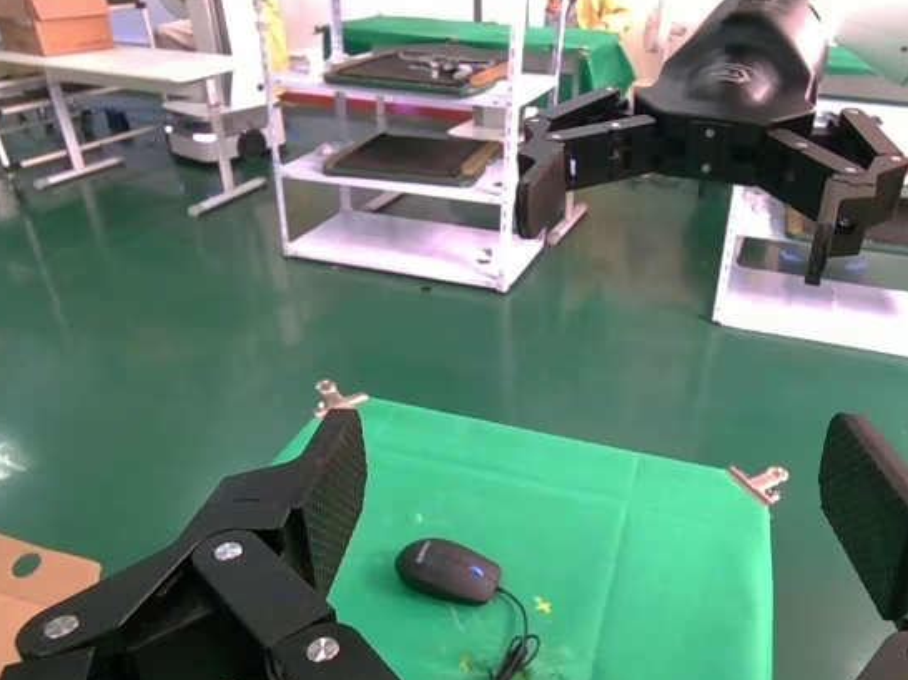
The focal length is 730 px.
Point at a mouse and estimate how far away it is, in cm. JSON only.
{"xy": [441, 567], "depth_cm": 71.0}
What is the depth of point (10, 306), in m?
2.514
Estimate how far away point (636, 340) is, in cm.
252.9
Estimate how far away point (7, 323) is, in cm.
242.9
